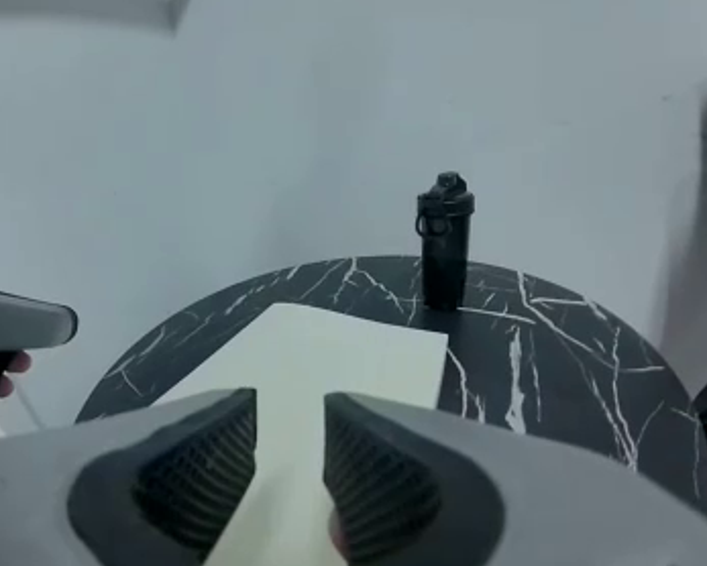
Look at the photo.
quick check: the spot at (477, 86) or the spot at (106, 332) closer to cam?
the spot at (477, 86)
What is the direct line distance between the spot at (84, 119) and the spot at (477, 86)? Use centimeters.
approx. 126.0 cm
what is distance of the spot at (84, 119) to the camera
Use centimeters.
approx. 71.2 cm
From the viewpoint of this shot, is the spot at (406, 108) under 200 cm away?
yes
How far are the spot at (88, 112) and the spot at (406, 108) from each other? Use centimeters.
approx. 107.9 cm
